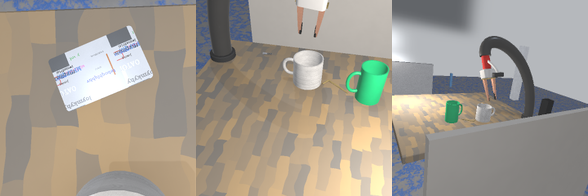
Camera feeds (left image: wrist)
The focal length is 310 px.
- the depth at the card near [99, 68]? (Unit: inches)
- That's 11.3 inches.
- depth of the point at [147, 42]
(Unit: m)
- Depth: 0.286 metres.
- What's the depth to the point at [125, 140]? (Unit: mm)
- The point at [125, 140] sits about 279 millimetres away.
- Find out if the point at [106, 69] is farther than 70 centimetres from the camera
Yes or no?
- No
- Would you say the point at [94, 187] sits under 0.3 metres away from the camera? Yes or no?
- Yes
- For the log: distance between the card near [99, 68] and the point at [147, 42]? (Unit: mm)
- Roughly 50 millimetres.
